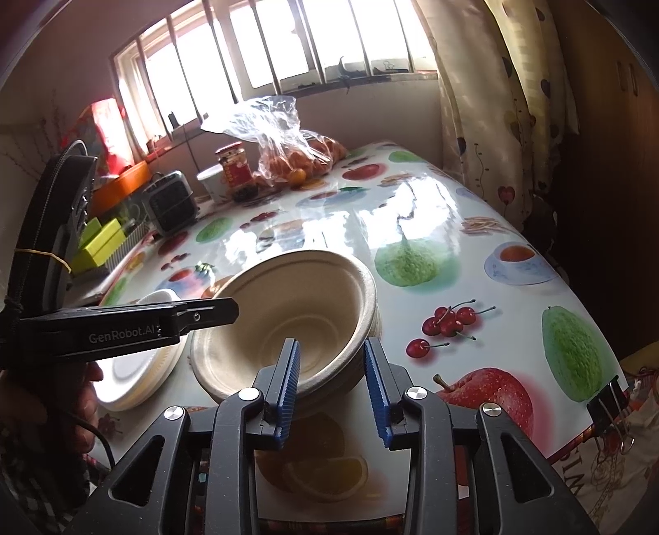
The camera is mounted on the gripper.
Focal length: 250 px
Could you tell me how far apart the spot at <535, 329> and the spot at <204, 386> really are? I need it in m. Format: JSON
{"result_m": 0.243}
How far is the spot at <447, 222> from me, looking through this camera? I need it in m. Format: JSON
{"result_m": 0.291}
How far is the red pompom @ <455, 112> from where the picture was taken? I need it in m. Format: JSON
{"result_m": null}
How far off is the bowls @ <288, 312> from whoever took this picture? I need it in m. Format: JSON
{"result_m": 0.202}
